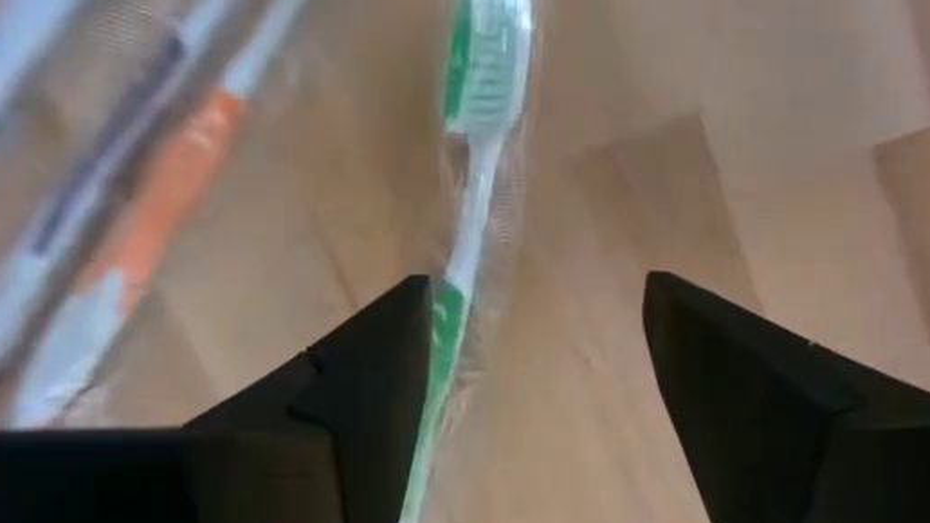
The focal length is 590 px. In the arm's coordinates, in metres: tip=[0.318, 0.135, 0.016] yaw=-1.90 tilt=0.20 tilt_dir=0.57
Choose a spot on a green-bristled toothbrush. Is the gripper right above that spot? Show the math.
Green-bristled toothbrush: at (491, 45)
Where the gripper would land: (558, 256)
Offset right in the image ≈ -0.014 m
Offset up in the image ≈ 0.047 m
Image right, in the arm's axes = (cos(yaw), sin(yaw)) = (cos(-1.90), sin(-1.90)) = (-0.323, -0.946)
Image up, in the arm's axes = (-sin(yaw), cos(yaw)) = (0.946, -0.323)
Move = offset right · image right + offset up · image up = -0.014 · (-0.323, -0.946) + 0.047 · (0.946, -0.323) = (0.049, -0.002) m
Target = tip + move = (0.318, 0.135) + (0.049, -0.002) = (0.367, 0.133) m
Distance to move = √(0.049² + (-0.002)²) = 0.049 m
Lined up (within 0.02 m)? 0.049 ≥ 0.02, so no
